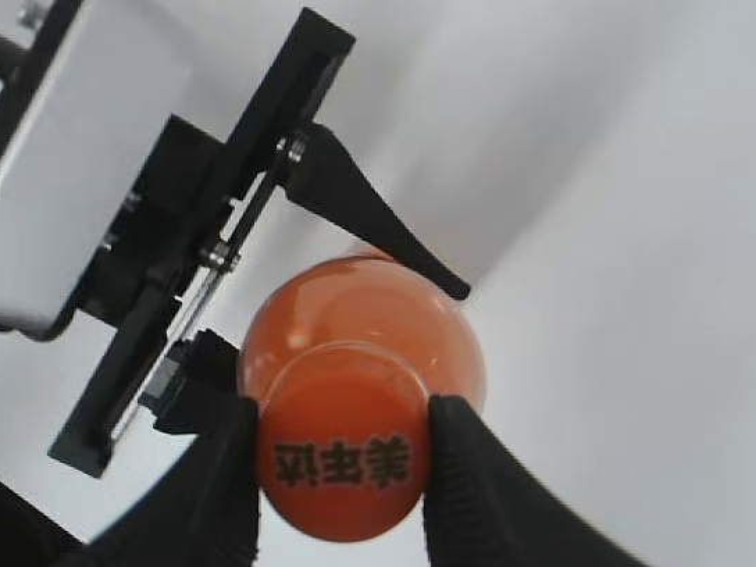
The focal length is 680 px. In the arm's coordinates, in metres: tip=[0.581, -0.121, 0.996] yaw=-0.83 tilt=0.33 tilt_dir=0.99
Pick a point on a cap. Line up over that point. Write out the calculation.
Cap: at (341, 466)
Going straight down, the gripper lands at: (345, 450)
Offset right in the picture: about 0.000 m
Offset up in the picture: about 0.001 m
Picture right, in the arm's axes = (cos(yaw), sin(yaw)) = (cos(-0.83), sin(-0.83)) = (0.675, -0.738)
Picture up, in the arm's axes = (-sin(yaw), cos(yaw)) = (0.738, 0.675)
Move = offset right * picture right + offset up * picture up = 0.000 * (0.675, -0.738) + 0.001 * (0.738, 0.675) = (0.001, 0.001) m
Goal = tip + move = (0.581, -0.121) + (0.001, 0.001) = (0.582, -0.120) m
Length of the move = sqrt(0.001^2 + 0.001^2) = 0.001 m
Already lined up (within 0.02 m)? 0.001 < 0.02, so yes
